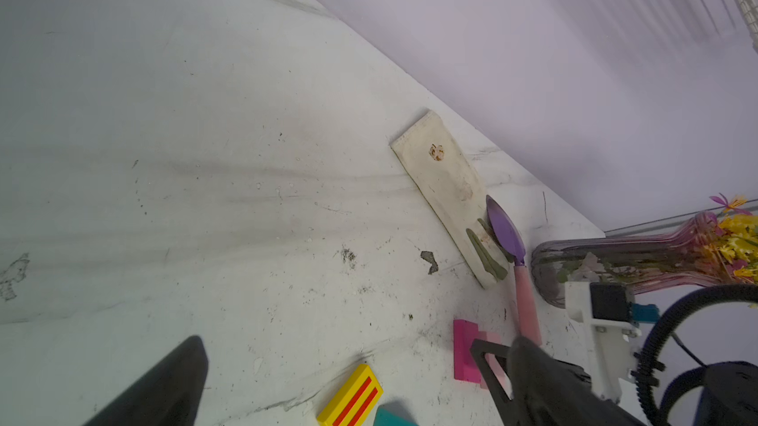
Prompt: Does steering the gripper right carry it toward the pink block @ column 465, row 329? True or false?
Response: True

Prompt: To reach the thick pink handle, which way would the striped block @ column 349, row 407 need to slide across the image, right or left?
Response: Right

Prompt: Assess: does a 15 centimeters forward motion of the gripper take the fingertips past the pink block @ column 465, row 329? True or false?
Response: False

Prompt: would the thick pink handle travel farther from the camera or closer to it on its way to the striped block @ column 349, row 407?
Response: Closer

